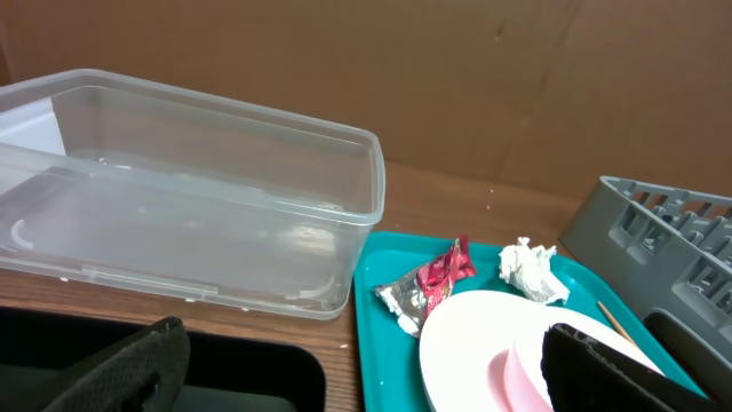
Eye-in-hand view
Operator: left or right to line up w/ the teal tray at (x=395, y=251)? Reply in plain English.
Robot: Should be right.
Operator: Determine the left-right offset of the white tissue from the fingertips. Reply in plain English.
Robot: 16.0 cm right, more or less.
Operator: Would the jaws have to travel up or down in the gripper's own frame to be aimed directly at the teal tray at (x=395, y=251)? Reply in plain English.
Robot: The gripper should go down.
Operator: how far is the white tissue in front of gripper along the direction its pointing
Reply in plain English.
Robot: Approx. 23.1 cm.
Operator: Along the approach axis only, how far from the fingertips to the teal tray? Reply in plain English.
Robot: 27.5 cm or so.
